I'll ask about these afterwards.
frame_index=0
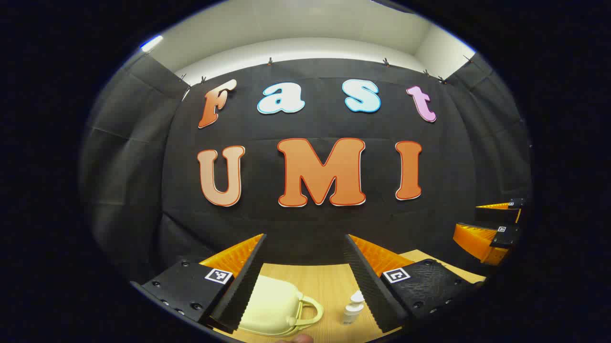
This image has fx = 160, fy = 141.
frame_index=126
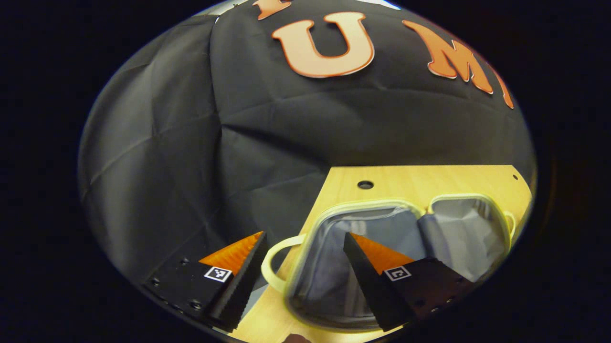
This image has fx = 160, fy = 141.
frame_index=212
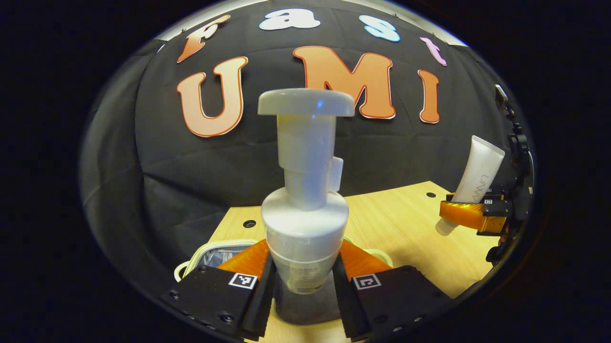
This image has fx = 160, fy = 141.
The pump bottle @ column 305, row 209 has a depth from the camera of 8 centimetres.
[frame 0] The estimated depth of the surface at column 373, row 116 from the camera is 67 centimetres.
